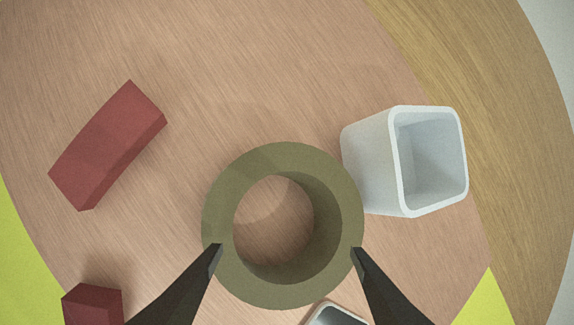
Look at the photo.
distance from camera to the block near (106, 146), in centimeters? about 14.8 cm
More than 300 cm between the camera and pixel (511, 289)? nope
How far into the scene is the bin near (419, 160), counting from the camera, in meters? about 0.255 m
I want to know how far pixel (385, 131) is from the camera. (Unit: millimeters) about 176 mm
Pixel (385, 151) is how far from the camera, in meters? about 0.179 m
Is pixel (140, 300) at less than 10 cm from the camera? nope
